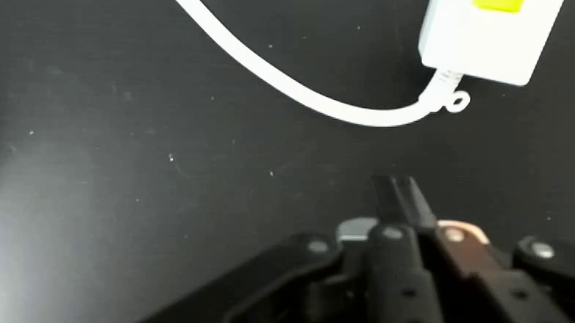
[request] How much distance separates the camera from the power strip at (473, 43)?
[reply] About 9.3 inches.
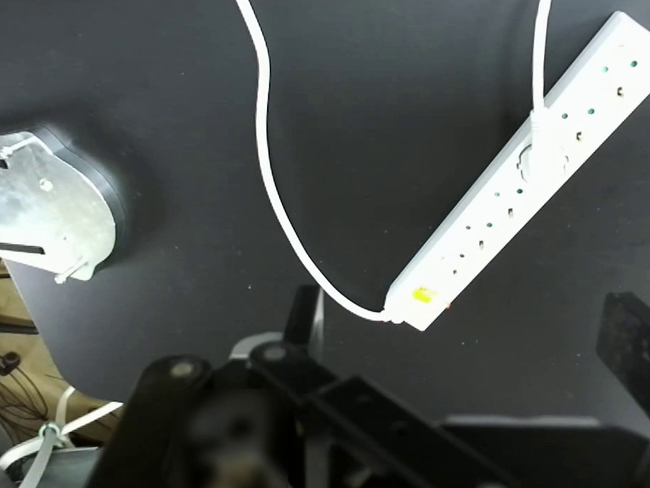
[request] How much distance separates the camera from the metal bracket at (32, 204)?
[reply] About 24.3 inches.
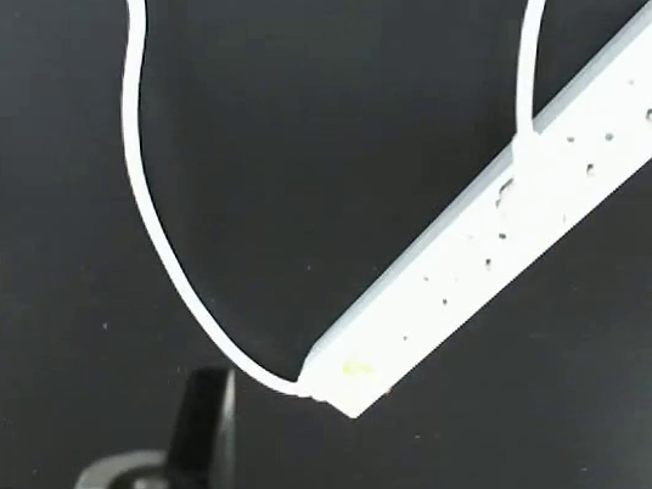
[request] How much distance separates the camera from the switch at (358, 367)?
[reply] About 23.2 inches.
